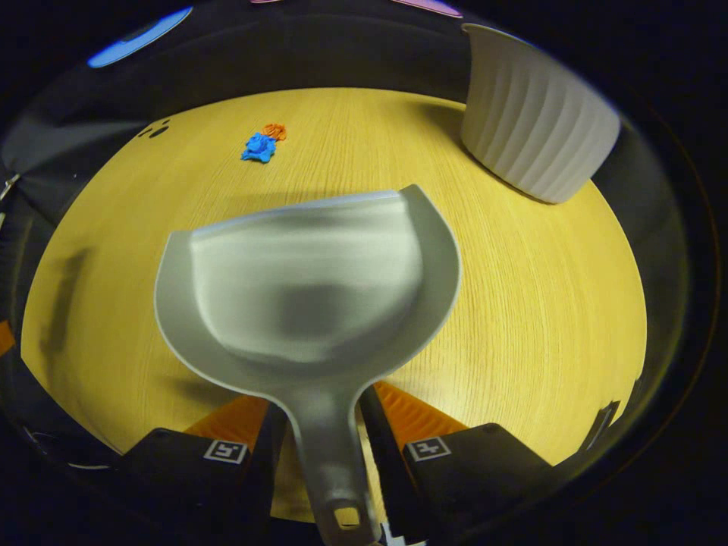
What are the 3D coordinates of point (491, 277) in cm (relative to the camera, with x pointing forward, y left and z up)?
(17.5, -10.3, -0.3)

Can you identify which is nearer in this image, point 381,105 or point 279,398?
point 279,398

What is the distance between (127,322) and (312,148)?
0.955ft

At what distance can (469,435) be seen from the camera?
0.068 meters

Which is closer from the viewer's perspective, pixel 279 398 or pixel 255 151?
pixel 279 398

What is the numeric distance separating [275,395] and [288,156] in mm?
263

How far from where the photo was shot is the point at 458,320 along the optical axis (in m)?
0.158

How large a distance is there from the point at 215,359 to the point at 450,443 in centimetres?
13.8

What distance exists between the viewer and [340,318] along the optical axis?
0.154 metres

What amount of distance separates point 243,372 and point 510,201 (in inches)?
11.78

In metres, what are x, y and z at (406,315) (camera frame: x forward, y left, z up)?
(0.157, -0.029, -0.031)

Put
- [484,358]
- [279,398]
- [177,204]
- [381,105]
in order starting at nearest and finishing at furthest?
[279,398] → [484,358] → [177,204] → [381,105]

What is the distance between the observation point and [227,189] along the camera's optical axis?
211 millimetres

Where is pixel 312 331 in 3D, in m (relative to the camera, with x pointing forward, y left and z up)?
(0.150, 0.032, -0.043)

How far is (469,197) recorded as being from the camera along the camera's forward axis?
8.47 inches

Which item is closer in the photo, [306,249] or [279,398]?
[279,398]

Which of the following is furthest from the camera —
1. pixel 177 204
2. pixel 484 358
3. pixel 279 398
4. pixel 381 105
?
pixel 381 105

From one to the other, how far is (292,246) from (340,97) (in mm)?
386

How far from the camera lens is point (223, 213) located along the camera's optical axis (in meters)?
0.196

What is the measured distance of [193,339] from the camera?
0.123 metres

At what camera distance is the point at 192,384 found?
0.125m

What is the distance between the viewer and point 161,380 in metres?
0.121

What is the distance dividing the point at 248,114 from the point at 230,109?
0.091 metres
